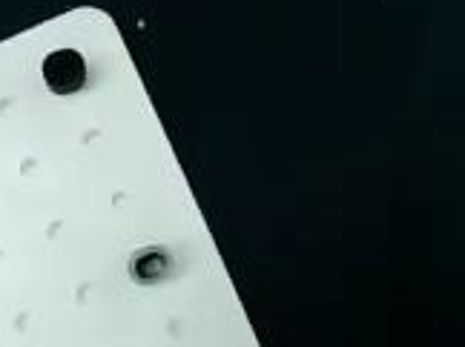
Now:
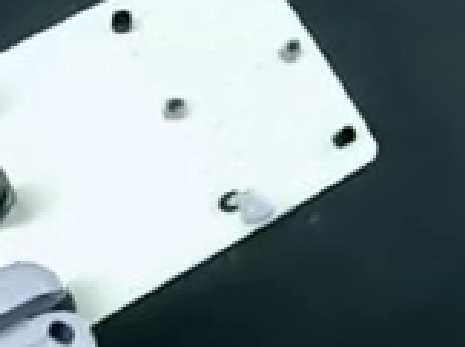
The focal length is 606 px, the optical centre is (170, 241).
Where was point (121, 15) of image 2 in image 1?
out of view
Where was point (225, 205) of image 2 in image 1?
out of view
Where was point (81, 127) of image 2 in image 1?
out of view
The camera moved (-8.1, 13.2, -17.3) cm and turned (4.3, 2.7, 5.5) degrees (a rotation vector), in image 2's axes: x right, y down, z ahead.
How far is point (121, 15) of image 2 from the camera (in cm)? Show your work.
In image 1: out of view, so can't triangulate
Depth by eye ~ 32.4 cm
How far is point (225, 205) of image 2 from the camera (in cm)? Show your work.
In image 1: out of view, so can't triangulate
Depth by eye ~ 32.7 cm
